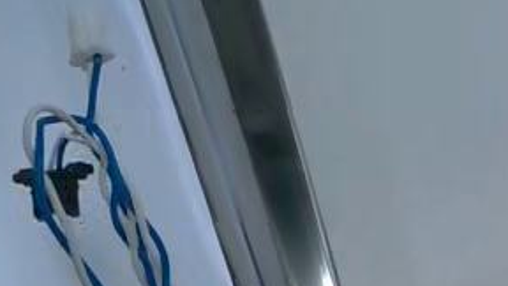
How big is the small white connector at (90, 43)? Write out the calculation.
Real size ≈ 1.2 cm
Edges: (89, 12), (92, 61)
Size in the image = √((92 - 89)² + (61 - 12)²) = 49 px
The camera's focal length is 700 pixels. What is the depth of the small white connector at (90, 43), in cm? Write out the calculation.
Distance from the camera = focal length × real size / size in the image = 700 × 1.2 / 49 = 17.1 cm
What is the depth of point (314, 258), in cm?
16.1
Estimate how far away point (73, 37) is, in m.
0.172
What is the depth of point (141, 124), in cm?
18.0
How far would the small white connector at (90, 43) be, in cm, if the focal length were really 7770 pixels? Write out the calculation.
Distance from the camera = focal length × real size / size in the image = 7770 × 1.2 / 49 = 190.3 cm
